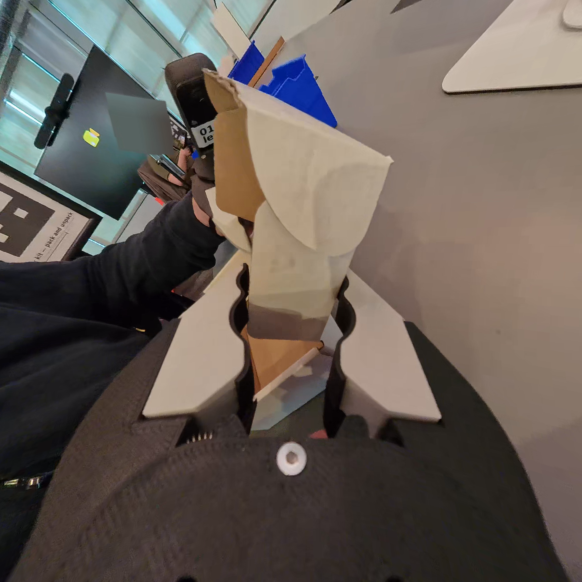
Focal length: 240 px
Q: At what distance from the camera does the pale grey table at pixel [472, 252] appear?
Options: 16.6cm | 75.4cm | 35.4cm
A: 16.6cm
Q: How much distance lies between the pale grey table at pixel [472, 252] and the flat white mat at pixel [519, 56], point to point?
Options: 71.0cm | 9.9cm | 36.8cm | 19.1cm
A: 19.1cm
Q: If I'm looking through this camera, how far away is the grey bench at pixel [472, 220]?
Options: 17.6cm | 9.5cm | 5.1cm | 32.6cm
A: 17.6cm
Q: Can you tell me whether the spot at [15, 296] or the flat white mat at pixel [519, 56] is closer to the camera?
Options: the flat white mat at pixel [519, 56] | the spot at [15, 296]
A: the flat white mat at pixel [519, 56]
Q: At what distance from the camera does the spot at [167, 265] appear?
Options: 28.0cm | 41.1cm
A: 41.1cm
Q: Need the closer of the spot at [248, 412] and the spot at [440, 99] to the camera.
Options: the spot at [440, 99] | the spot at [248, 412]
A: the spot at [248, 412]
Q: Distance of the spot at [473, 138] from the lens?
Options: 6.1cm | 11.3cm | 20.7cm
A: 20.7cm
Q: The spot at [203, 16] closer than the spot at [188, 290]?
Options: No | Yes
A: No
